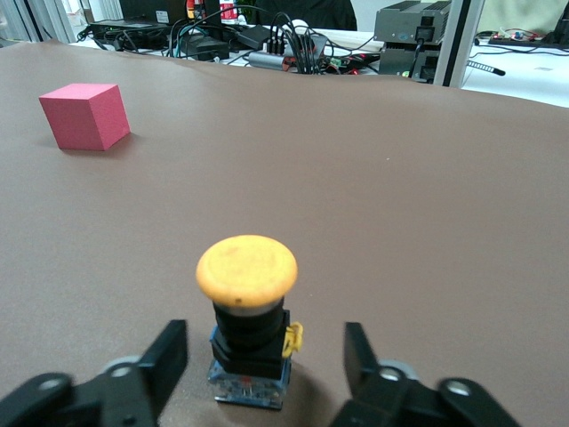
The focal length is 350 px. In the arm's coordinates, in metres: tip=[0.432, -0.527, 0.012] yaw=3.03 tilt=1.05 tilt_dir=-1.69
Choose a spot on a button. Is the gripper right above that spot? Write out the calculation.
Button: at (247, 315)
Spot straight below the gripper: (265, 347)
Gap right in the picture ≈ -0.003 m
Gap up in the picture ≈ -0.018 m (as if seen from straight overhead; perspective puts the point's pixel above the landing spot)
Picture right, in the arm's axes = (cos(yaw), sin(yaw)) = (cos(3.03), sin(3.03)) = (-0.994, 0.111)
Picture up, in the arm's axes = (-sin(yaw), cos(yaw)) = (-0.111, -0.994)
Move = gap right * picture right + gap up * picture up = -0.003 * (-0.994, 0.111) + (-0.018) * (-0.111, -0.994) = (0.005, 0.018) m
Goal = tip + move = (0.432, -0.527) + (0.005, 0.018) = (0.437, -0.509) m
Length of the move = sqrt(0.005^2 + 0.018^2) = 0.019 m
Lined up (within 0.02 m)? 0.019 < 0.02, so yes
